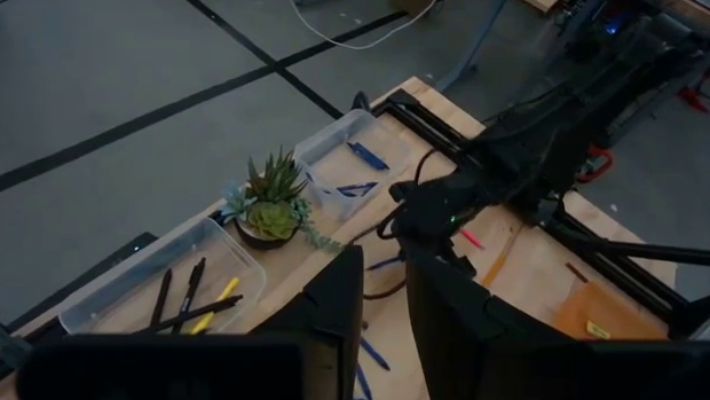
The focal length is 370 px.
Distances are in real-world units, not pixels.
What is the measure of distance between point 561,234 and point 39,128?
79.05 inches

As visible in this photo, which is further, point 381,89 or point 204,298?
point 381,89

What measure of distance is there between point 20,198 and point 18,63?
80.4 centimetres

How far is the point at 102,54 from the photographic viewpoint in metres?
1.935

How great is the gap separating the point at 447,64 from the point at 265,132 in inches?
64.31

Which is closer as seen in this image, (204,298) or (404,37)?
(204,298)

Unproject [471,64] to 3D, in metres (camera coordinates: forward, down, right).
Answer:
(2.761, -1.009, 0.868)

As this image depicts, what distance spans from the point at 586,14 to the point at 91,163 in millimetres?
2603

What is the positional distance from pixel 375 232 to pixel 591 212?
1.796 feet

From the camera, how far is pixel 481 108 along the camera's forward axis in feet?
8.459

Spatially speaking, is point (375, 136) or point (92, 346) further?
point (375, 136)

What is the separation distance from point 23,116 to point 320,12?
197.8 centimetres

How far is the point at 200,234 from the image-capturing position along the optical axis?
0.528m

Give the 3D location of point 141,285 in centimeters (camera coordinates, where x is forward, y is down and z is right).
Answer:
(48.9, 11.4, -28.4)

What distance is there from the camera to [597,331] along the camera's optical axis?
0.656m

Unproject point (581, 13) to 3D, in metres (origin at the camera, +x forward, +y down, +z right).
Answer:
(2.067, -1.050, 1.273)

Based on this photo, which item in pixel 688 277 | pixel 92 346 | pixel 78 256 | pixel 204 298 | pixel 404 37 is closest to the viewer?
pixel 92 346

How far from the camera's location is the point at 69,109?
66.29 inches

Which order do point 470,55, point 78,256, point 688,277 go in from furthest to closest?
point 470,55 > point 688,277 > point 78,256

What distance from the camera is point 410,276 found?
0.100 meters

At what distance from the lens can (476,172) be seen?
45.2 centimetres

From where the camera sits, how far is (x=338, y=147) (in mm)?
754

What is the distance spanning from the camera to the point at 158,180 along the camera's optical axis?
63.15 inches
